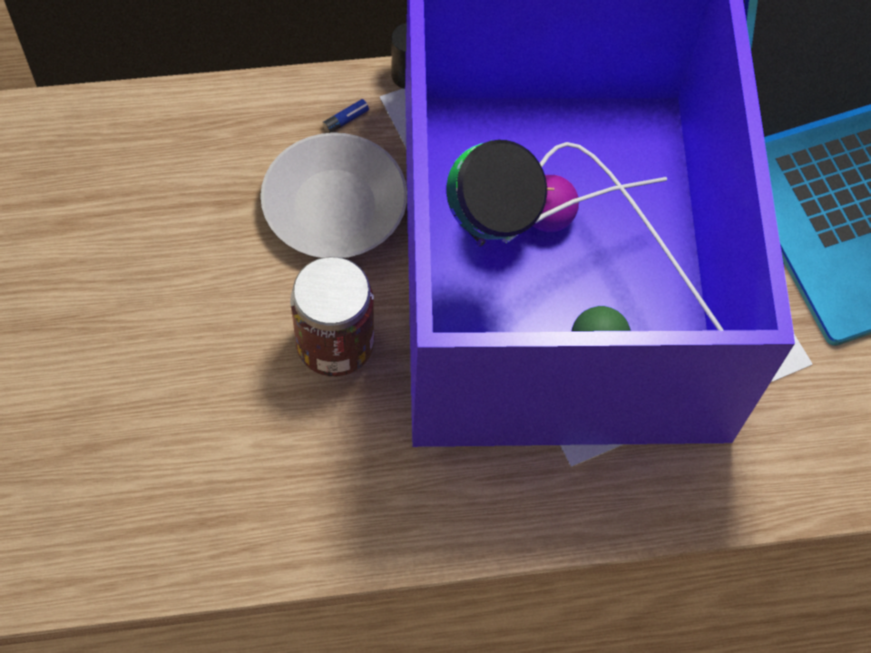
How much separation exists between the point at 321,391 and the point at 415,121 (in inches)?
11.20

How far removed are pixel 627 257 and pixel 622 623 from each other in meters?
0.934

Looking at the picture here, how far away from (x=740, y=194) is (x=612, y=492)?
295 mm

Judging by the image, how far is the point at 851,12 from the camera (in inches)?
52.86

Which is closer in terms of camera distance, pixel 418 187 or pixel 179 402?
pixel 418 187

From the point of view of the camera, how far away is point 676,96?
1461mm

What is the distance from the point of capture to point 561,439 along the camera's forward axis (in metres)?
1.278

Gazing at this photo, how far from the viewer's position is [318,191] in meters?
1.400

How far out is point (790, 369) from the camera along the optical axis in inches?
52.51

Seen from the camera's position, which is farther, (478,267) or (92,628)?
(478,267)

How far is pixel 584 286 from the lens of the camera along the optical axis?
1.362m

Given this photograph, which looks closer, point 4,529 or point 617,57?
point 4,529

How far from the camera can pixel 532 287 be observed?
1359 millimetres

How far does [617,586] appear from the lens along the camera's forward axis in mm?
2167

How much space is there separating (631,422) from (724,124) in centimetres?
28.6

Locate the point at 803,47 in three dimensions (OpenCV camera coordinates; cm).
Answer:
(35.9, -27.3, 135.4)

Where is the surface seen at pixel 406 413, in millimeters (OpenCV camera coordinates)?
(-28, 81, 1303)

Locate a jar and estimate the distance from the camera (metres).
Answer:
(333, 316), 1.219 metres
